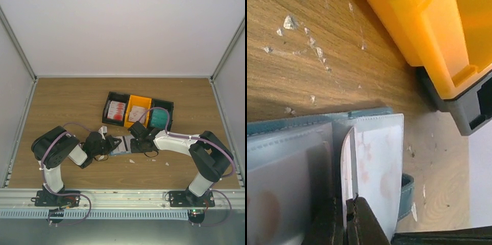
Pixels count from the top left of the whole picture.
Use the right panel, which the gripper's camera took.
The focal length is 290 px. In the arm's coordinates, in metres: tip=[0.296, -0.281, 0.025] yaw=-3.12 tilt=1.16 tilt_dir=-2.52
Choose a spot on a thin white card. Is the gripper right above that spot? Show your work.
Thin white card: at (345, 162)
Going straight down, the gripper lands at: (303, 211)
Offset right in the image ≈ 0.010 m
Offset up in the image ≈ 0.017 m
Image right, in the arm's axes = (cos(yaw), sin(yaw)) = (cos(-3.12), sin(-3.12)) = (-1.000, -0.022)
Image up, in the arm's axes = (-sin(yaw), cos(yaw)) = (0.022, -1.000)
Move = offset right · image right + offset up · image up = 0.010 · (-1.000, -0.022) + 0.017 · (0.022, -1.000) = (-0.010, -0.017) m
New position = tip + move = (0.296, -0.281) + (-0.010, -0.017) = (0.286, -0.298) m
Length of the move = √((-0.010)² + (-0.017)²) = 0.01972 m
Lined up (within 0.02 m)? 0.01972 < 0.02, so yes
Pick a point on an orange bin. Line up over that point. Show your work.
Orange bin: at (456, 15)
Going straight down, the gripper lands at: (303, 211)
Offset right in the image ≈ 0.059 m
Offset up in the image ≈ 0.085 m
Image right, in the arm's axes = (cos(yaw), sin(yaw)) = (cos(-3.12), sin(-3.12)) = (-1.000, -0.022)
Image up, in the arm's axes = (-sin(yaw), cos(yaw)) = (0.022, -1.000)
Move = offset right · image right + offset up · image up = 0.059 · (-1.000, -0.022) + 0.085 · (0.022, -1.000) = (-0.057, -0.086) m
New position = tip + move = (0.296, -0.281) + (-0.057, -0.086) = (0.239, -0.367) m
Length of the move = √((-0.057)² + (-0.086)²) = 0.103 m
Lined up to begin with (within 0.02 m)? 0.103 ≥ 0.02, so no
